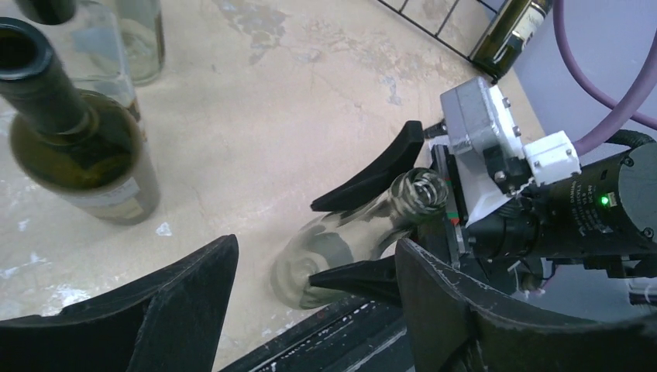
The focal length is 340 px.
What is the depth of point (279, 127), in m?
0.49
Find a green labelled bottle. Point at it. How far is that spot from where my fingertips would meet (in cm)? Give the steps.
Where the fingertips would meet: pixel (316, 242), depth ≈ 14.8 cm
Green labelled bottle: pixel (78, 147), depth ≈ 20.4 cm
Ahead = object depth - fingertip depth = 20.4 - 14.8 = 5.6 cm
Right of the fingertips ≈ -15.0 cm
Down from the fingertips ≈ -4.9 cm
Total distance = sqrt(ahead^2 + right^2 + down^2) = sqrt(5.6^2 + (-15.0)^2 + (-4.9)^2) = 16.7 cm
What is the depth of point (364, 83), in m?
0.57
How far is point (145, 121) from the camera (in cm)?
42.1
